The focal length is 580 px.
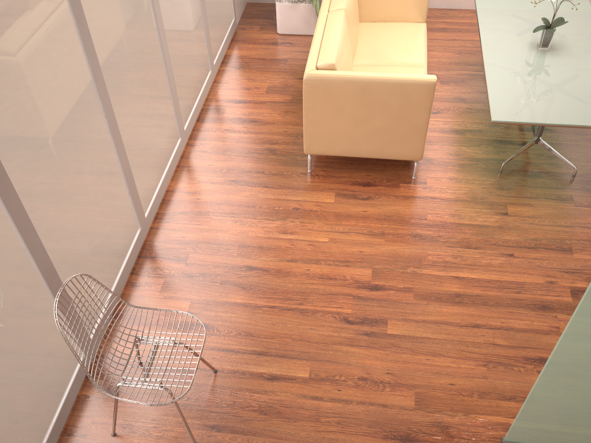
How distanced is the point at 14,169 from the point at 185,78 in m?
2.38

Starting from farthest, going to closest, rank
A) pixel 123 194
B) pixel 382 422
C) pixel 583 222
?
pixel 583 222
pixel 123 194
pixel 382 422

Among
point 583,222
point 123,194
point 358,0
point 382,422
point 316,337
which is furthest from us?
point 358,0

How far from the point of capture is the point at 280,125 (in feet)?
16.2

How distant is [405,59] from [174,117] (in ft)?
6.22

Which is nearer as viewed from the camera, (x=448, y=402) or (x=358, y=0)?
(x=448, y=402)

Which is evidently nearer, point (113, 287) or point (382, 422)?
point (382, 422)

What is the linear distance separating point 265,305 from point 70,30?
5.91 ft

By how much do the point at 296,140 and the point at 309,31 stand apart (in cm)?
176

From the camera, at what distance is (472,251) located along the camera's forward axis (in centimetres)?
382

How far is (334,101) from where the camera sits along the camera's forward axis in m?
4.03

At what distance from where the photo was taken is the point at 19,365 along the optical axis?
253 cm

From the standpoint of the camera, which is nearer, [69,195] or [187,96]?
[69,195]

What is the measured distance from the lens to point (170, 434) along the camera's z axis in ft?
9.54

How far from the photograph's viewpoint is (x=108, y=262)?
11.2 feet

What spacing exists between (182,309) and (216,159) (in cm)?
150

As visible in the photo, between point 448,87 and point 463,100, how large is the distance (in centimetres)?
23

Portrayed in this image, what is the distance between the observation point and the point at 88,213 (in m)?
3.15

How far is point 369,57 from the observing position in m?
4.87

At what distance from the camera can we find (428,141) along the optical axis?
4710mm

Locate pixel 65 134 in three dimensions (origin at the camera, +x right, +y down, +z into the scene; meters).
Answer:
(-1.12, -0.42, 2.88)

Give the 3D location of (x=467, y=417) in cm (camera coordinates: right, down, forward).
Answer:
(90, 102, 295)

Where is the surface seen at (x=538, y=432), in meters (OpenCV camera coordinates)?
(1.18, 1.02, 2.72)
